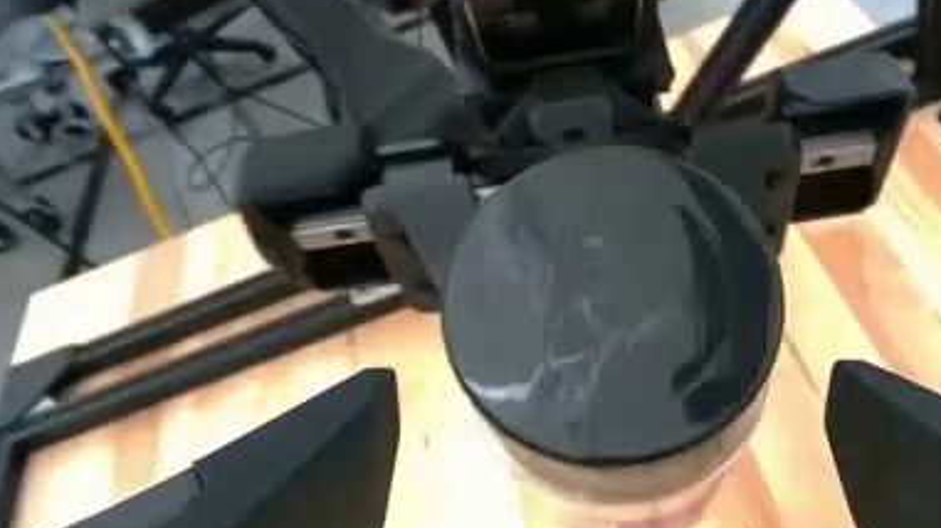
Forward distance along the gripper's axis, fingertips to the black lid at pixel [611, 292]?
0.5 cm.
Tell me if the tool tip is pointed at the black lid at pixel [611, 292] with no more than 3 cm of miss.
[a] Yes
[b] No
a
